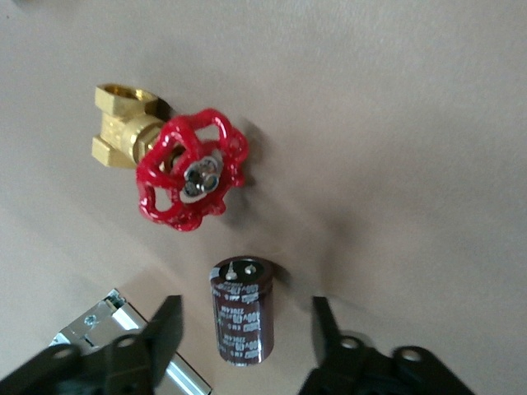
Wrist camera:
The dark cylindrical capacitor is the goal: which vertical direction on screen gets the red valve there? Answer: Down.
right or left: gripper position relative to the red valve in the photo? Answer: Right.
